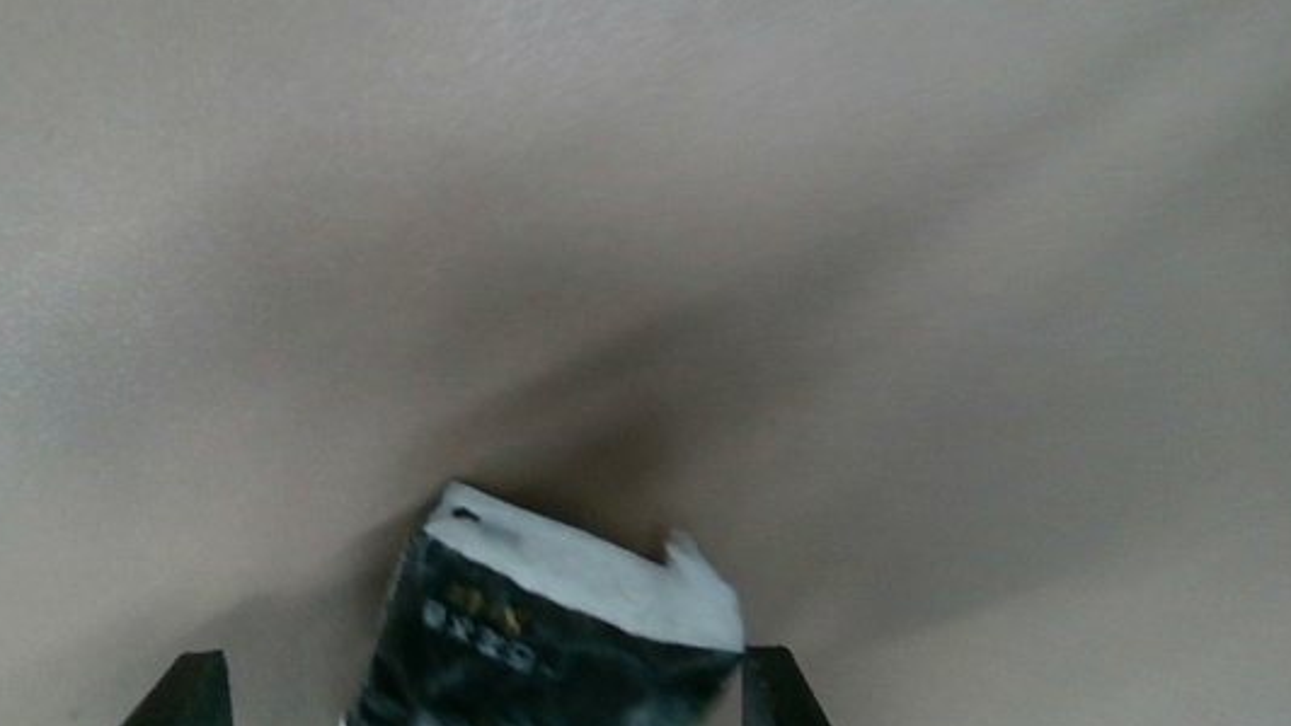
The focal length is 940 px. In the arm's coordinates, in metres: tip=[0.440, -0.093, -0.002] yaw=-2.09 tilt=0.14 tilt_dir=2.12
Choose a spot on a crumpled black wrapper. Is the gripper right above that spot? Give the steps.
Crumpled black wrapper: pixel (531, 719)
Spot straight below the gripper: (486, 673)
Gap right in the picture ≈ 0.010 m
Gap up in the picture ≈ 0.005 m (measured in the arm's xy plane; from this camera angle, the point appears below the landing spot)
Picture right, in the arm's axes = (cos(yaw), sin(yaw)) = (cos(-2.09), sin(-2.09)) = (-0.496, -0.868)
Picture up, in the arm's axes = (-sin(yaw), cos(yaw)) = (0.868, -0.496)
Move = gap right · picture right + gap up · picture up = 0.010 · (-0.496, -0.868) + 0.005 · (0.868, -0.496) = (-0.001, -0.011) m
Target = tip + move = (0.440, -0.093) + (-0.001, -0.011) = (0.439, -0.104) m
Length of the move = √((-0.001)² + (-0.011)²) = 0.011 m
Lined up (within 0.02 m)? 0.011 < 0.02, so yes
